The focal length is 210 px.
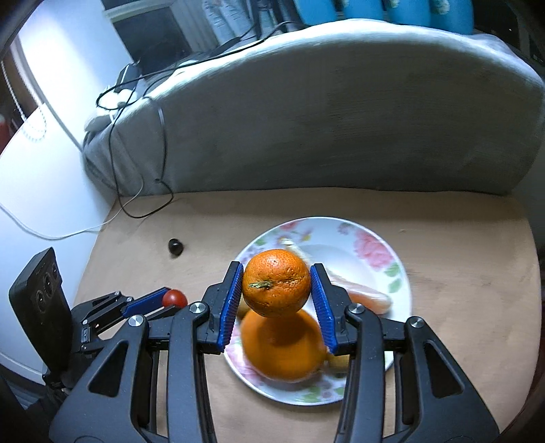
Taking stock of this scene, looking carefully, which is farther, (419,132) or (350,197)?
(350,197)

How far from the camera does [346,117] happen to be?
176mm

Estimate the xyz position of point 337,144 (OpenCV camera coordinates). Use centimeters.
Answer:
(6.7, -7.5, 20.9)

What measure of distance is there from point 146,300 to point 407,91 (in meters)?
0.307

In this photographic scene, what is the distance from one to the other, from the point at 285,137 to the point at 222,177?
0.131m

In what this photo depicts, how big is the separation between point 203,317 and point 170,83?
0.256 meters

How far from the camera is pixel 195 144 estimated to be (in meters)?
0.261

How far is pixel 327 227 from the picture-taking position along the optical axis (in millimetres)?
207

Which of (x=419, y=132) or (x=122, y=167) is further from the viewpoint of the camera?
(x=122, y=167)

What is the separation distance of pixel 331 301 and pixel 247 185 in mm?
251

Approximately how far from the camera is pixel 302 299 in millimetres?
108

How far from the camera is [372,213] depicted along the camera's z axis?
22.7 centimetres

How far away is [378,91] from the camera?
0.464 ft

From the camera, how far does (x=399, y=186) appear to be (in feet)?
0.744

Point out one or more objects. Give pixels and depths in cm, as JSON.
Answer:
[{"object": "mandarin", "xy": [276, 283], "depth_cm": 10.4}, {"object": "flowered plate", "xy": [374, 251], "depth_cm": 17.5}]

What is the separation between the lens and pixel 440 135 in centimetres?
14.7

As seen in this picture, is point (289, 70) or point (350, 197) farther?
point (350, 197)

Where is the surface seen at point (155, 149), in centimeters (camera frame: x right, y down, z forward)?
(-19.1, -10.6, 28.8)
